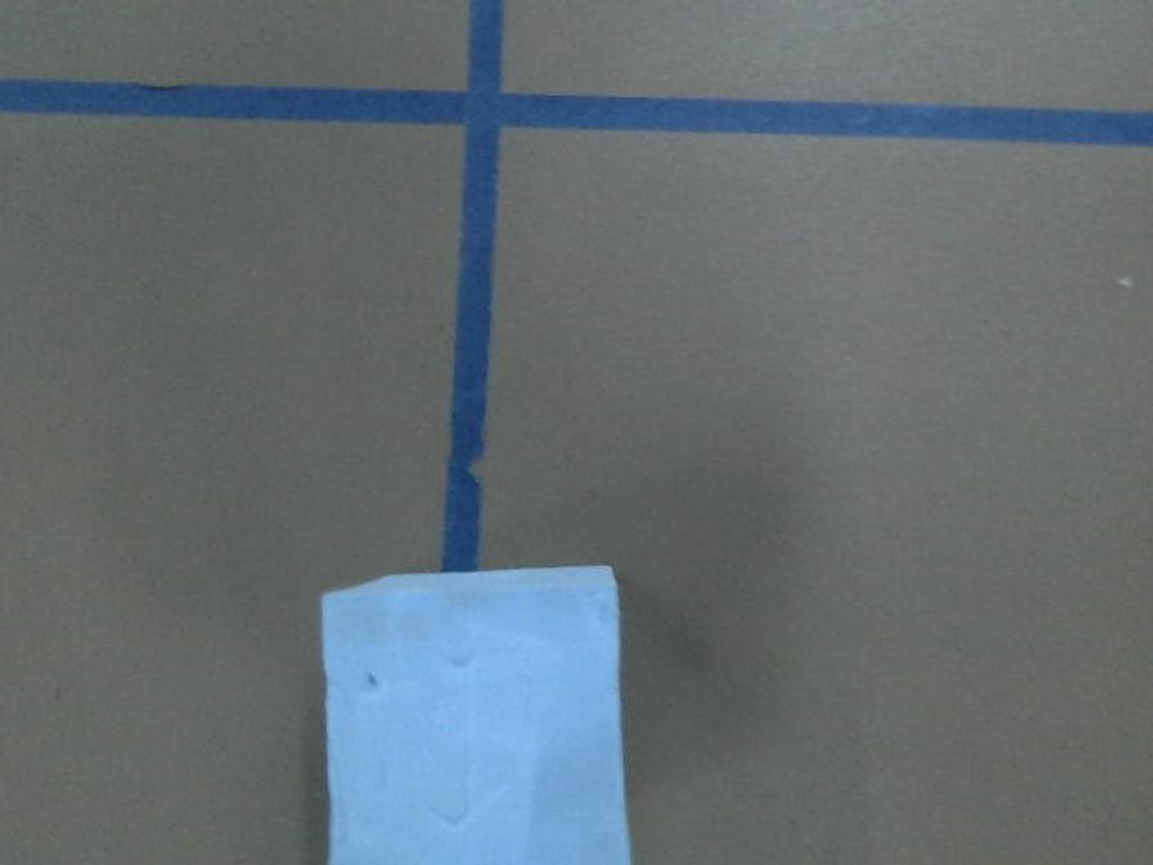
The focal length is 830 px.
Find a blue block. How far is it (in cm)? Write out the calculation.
Location: (474, 683)
Edge pixels: (328, 724), (618, 715)
Span in pixels = √((618 - 328)² + (724 - 715)²) = 290 px
Actual span ≈ 5.8 cm
Distance from the camera = focal length × actual span / span in pixels = 830 × 5.8 / 290 = 16.6 cm
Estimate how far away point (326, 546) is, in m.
0.228
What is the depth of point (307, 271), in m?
0.235
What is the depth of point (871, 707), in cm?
21.9
